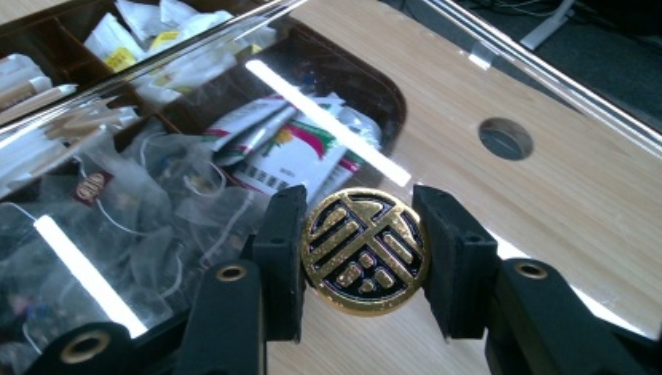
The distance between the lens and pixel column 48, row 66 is 10.5 in.
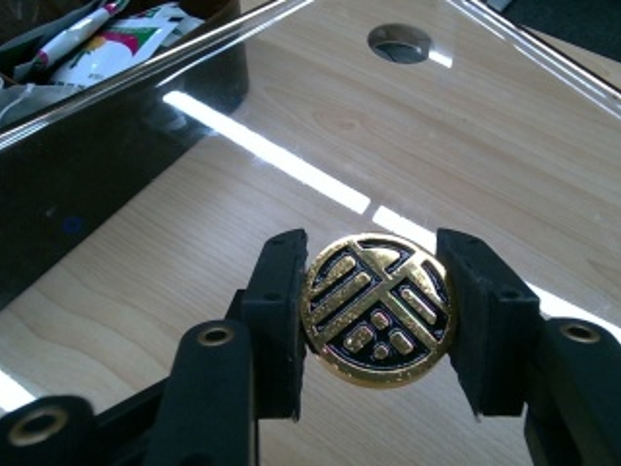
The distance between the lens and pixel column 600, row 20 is 58.8 in.
